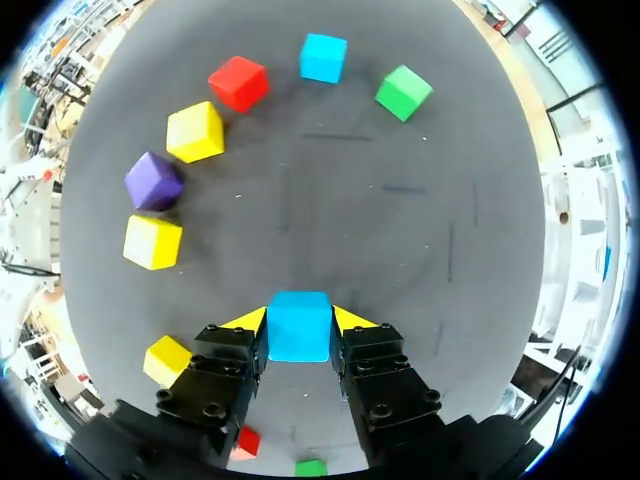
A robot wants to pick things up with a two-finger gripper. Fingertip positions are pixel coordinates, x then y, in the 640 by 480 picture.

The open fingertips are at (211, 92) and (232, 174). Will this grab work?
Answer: No

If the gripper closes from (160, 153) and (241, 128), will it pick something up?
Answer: No

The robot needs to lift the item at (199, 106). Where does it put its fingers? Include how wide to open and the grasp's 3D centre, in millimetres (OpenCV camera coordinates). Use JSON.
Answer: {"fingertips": [[191, 102], [209, 185]], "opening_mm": 80, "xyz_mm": [-80, -70, 130]}

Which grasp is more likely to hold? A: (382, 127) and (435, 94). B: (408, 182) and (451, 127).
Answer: A

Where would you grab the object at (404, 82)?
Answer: [[374, 78], [426, 118]]

